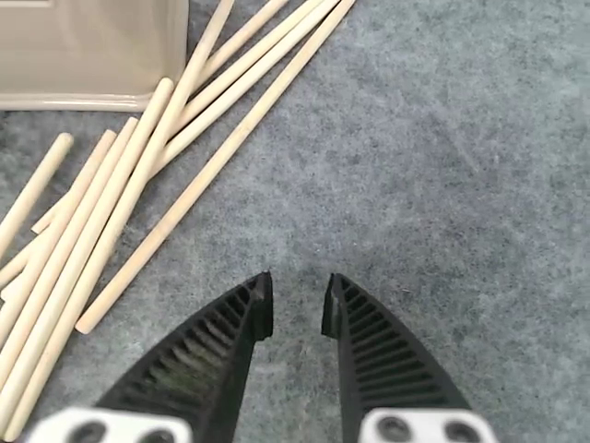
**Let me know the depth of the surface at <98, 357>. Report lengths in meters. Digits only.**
0.150

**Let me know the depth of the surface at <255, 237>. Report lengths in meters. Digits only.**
0.167

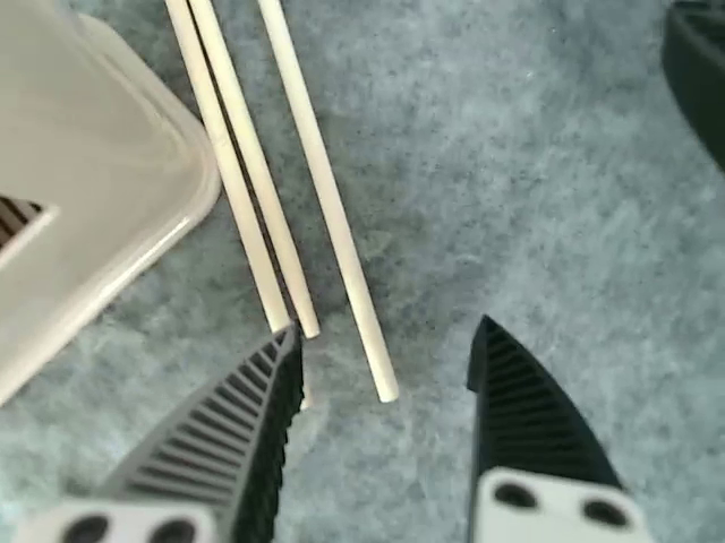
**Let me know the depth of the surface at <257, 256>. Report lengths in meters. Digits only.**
0.144

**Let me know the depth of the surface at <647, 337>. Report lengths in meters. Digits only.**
0.141

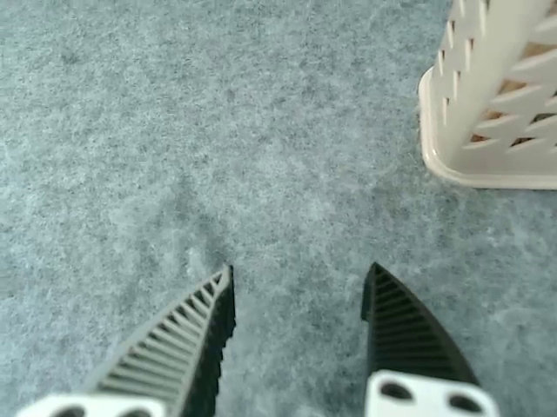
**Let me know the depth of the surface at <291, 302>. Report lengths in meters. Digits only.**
0.171

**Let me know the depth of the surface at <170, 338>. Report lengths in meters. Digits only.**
0.092

